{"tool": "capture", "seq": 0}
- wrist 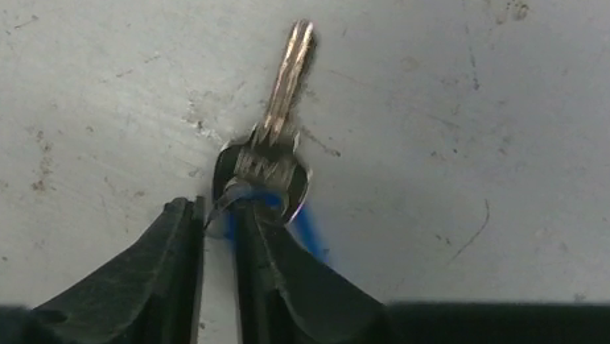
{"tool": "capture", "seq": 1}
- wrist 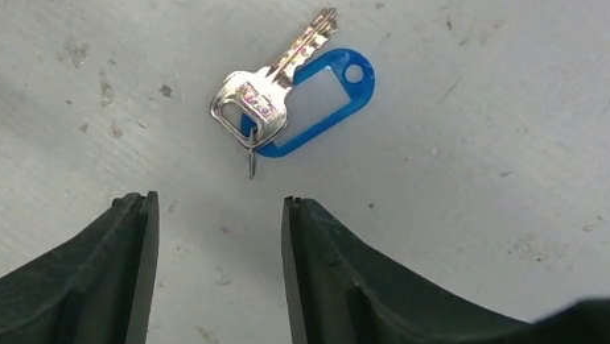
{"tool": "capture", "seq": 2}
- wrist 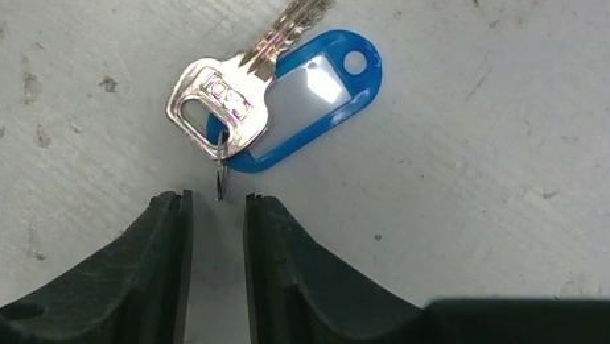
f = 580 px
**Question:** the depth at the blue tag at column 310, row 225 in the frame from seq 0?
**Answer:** About 159 mm.

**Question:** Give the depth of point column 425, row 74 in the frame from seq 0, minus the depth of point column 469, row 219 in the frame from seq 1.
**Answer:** -67 mm.

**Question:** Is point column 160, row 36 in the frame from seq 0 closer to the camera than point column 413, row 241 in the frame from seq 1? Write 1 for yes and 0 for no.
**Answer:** 1

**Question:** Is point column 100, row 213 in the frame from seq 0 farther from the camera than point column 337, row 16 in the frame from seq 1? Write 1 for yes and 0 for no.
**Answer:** 0

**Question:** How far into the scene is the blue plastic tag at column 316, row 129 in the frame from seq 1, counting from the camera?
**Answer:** About 197 mm.

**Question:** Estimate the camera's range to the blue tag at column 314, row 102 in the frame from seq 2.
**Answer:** About 149 mm.

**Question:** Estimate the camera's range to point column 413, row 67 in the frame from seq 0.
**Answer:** About 144 mm.

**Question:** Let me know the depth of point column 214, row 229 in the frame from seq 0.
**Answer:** About 161 mm.

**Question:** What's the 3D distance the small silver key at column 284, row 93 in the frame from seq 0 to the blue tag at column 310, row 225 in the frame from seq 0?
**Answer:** About 37 mm.

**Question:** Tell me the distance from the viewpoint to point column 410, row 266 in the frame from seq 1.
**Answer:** About 214 mm.

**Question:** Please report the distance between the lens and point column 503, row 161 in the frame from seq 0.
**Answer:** About 149 mm.

